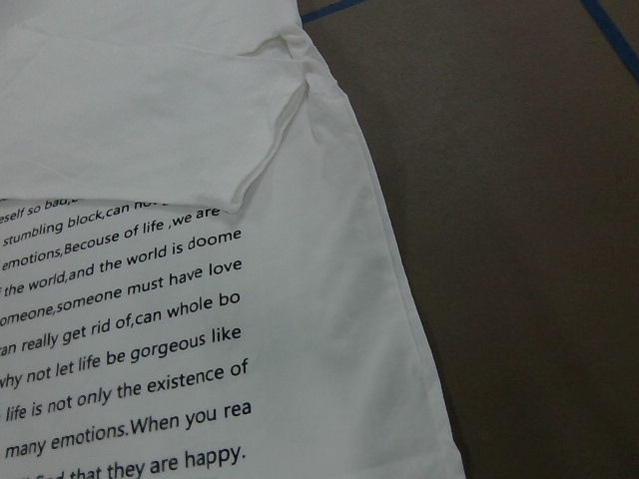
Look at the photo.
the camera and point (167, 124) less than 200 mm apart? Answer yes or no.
no
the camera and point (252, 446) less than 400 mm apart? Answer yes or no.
yes
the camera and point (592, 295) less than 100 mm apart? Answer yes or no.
no
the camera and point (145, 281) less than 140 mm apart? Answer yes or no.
no
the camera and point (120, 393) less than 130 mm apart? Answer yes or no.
no
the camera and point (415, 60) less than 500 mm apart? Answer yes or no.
yes
